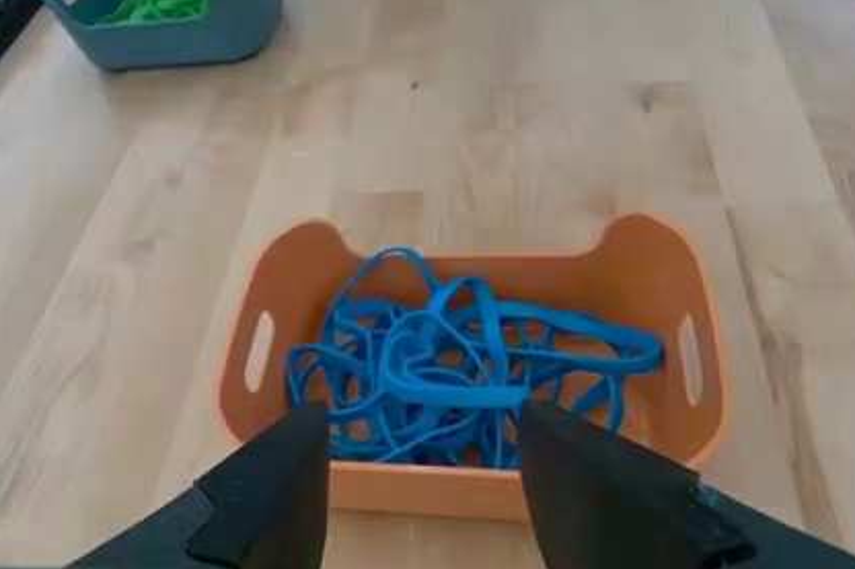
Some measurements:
How far does the hand have to reach forward to get level with the orange basket at <634, 280> (centimeters)? Number only.
13.7
How far past the fingertips, in the pointing direction, is the teal basket at <222, 38> (centimeters)? Number only.
37.3
am I lined up on the orange basket at <634, 280> to within 5 cm
Write 1 for yes and 0 for no.
0
Please report the up or down distance, in the wrist camera image, between the gripper's pointing line and the teal basket at <222, 38>. Report lengths in centimeters. Number only. Count down as positive.
-8.4
Tell me whether the teal basket at <222, 38> is left or right of the end effector.
left
